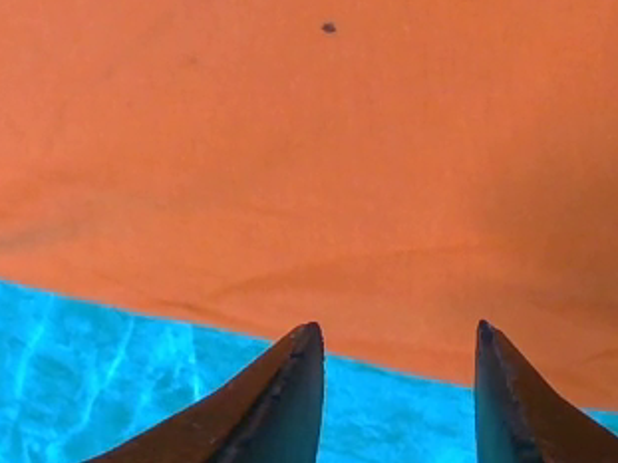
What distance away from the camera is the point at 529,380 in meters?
0.109

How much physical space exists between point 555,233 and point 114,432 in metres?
0.175

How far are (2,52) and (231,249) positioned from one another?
0.088m

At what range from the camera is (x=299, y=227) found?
0.209 m

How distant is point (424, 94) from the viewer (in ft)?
0.586

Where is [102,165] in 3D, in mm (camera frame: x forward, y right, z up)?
(236, -58, 19)

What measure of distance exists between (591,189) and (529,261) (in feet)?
0.077

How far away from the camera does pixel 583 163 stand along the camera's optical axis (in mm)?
166

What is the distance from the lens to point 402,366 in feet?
0.685

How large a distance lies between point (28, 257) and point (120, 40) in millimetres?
87

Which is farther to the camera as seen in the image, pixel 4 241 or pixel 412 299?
pixel 4 241

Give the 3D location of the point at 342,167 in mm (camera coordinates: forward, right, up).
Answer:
(196, 9, 16)

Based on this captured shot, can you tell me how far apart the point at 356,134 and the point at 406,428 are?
84 millimetres

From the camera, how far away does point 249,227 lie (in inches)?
8.57

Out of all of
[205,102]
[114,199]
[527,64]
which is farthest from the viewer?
[114,199]

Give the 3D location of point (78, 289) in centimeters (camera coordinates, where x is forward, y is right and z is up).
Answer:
(26.1, -7.2, -1.8)

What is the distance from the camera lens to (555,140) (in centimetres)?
16.7

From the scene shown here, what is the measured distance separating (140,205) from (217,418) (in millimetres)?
143

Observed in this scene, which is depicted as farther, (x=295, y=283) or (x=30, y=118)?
(x=30, y=118)

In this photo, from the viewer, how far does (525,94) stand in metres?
0.167

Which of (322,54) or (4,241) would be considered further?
(4,241)

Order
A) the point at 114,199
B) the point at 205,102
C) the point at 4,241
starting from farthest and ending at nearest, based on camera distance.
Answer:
the point at 4,241 → the point at 114,199 → the point at 205,102

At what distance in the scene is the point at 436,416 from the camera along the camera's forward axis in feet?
0.687
